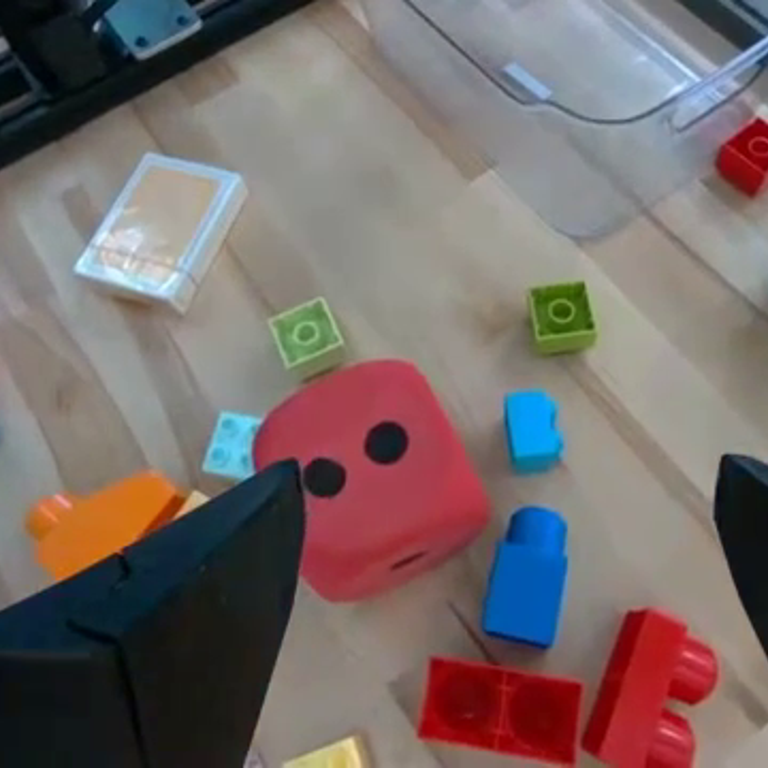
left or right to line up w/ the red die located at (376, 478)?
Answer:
left
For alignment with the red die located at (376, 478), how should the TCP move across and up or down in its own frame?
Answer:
4.4 centimeters to the left, 7.6 centimeters down
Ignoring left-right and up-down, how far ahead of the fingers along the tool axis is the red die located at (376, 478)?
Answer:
14.6 centimeters
